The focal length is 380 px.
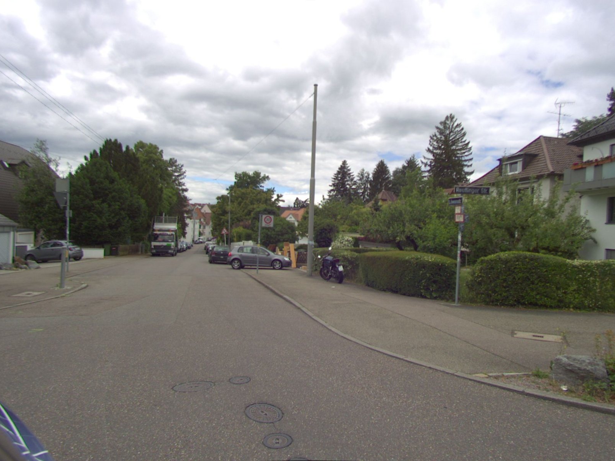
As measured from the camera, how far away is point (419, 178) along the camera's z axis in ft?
243

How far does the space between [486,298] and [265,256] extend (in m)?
16.3

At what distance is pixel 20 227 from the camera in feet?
105

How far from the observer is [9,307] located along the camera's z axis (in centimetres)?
835

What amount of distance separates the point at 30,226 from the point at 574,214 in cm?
3689

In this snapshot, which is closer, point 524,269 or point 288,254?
point 524,269

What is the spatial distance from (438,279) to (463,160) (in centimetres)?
7335

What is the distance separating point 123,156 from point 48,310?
3880 centimetres

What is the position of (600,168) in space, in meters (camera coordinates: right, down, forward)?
(14.87, -3.05, 19.24)

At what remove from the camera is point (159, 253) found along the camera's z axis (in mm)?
40149

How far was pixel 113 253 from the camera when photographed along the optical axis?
3452cm

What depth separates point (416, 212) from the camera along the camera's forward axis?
16444 mm

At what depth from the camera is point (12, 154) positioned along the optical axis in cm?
3827

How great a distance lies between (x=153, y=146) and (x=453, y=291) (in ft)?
237

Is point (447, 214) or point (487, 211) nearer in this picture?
point (487, 211)

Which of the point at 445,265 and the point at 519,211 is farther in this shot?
the point at 519,211

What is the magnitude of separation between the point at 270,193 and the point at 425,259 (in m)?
59.0

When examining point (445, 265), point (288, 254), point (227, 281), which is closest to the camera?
point (445, 265)

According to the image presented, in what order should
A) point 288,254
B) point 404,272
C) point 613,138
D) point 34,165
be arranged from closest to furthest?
1. point 404,272
2. point 613,138
3. point 288,254
4. point 34,165

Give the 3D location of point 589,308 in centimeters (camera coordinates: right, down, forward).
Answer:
(623, 168, 838)

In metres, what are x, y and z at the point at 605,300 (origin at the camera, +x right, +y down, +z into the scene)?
(6.57, 1.49, 8.35)

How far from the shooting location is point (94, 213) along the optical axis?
3310 cm

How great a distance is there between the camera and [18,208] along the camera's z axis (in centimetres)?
3482
